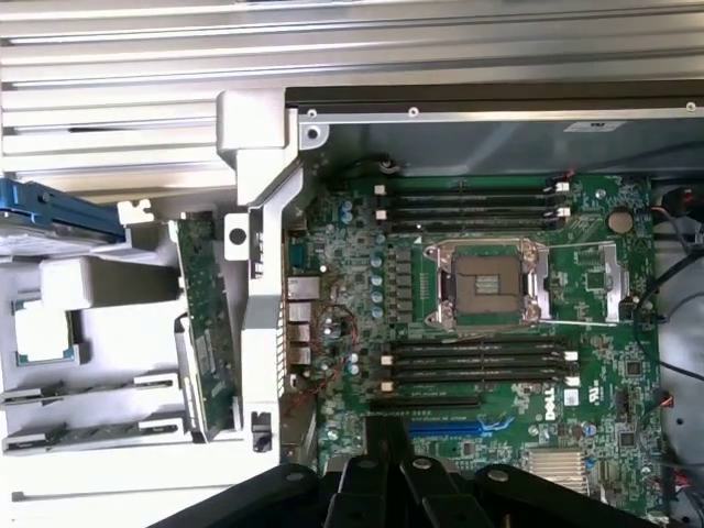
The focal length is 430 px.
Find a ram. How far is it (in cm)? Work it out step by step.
Pixel: (207, 330)
Endpoints: (194, 218), (224, 428)
Size in pixels = sqrt((224 - 194)**2 + (428 - 218)**2) = 212 px
Real size ~ 15.7 cm
Depth = focal length * real size / size in pixels = 430 * 15.7 / 212 = 31.8 cm
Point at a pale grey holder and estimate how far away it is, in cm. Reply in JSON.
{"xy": [66, 286], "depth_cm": 23.3}
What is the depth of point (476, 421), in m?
0.352
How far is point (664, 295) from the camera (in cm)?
36.6
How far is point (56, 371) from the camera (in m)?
0.365
